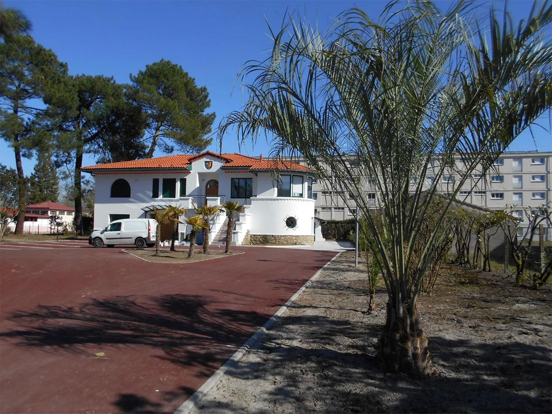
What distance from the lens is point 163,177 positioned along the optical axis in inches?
1284

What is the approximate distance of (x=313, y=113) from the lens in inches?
189

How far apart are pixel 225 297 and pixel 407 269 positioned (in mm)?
5358

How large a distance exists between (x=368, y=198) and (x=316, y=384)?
2.36 metres

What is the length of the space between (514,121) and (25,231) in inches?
2388

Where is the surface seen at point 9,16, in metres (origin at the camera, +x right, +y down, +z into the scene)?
(-11.21, -7.98, 17.00)

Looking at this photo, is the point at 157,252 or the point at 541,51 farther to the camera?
the point at 157,252

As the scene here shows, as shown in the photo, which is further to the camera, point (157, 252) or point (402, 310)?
point (157, 252)

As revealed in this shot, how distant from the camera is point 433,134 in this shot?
15.0 feet

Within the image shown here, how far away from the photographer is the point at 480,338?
5.37 metres

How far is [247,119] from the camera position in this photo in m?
5.21

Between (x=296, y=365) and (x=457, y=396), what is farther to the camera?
(x=296, y=365)

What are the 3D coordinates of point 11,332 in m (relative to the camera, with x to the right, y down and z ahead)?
(-4.23, 2.01, 6.48)

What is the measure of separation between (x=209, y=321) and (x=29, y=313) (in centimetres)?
366

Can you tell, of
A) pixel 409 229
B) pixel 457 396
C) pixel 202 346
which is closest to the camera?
pixel 457 396

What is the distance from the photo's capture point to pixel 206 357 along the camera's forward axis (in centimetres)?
516

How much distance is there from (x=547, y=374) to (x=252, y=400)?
3026 mm

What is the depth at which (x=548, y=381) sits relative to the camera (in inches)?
157

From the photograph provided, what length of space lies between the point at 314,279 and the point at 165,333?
627cm

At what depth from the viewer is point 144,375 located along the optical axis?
15.1 ft

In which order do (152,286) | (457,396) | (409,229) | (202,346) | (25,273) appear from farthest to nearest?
(25,273) > (152,286) > (202,346) > (409,229) > (457,396)

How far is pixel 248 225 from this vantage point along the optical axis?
29609 millimetres

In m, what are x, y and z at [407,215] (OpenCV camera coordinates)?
(1.48, 0.09, 4.56)
